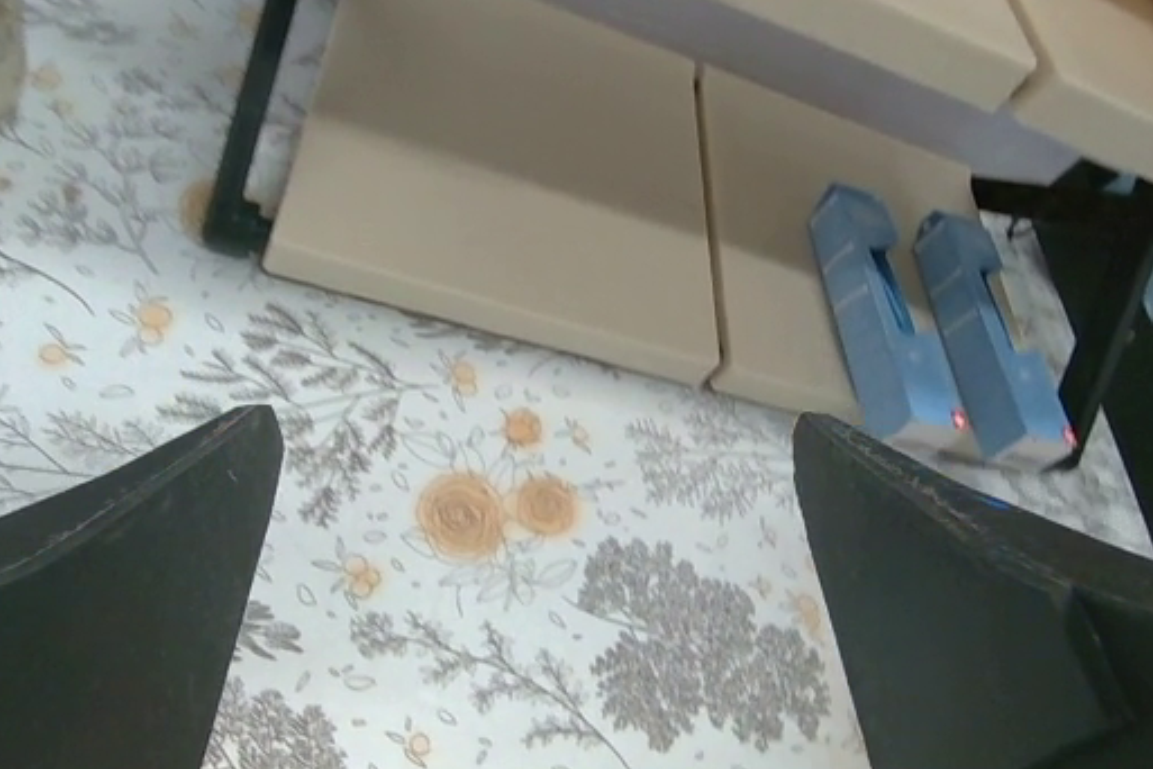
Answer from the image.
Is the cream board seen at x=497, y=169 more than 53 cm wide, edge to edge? no
